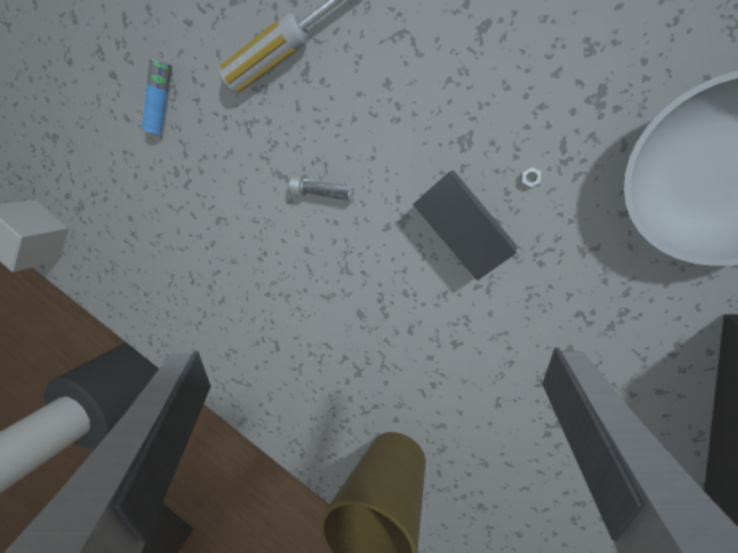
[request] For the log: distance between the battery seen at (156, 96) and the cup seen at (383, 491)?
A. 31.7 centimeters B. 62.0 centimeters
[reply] A
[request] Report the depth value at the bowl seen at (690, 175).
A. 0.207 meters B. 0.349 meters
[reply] A
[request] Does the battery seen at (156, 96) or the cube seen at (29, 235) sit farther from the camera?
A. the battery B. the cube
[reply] B
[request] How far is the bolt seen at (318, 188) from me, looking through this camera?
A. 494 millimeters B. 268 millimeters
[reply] B
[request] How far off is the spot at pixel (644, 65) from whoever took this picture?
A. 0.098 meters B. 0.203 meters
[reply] B
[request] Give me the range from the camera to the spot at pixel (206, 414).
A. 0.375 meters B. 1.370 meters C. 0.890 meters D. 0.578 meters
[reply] B
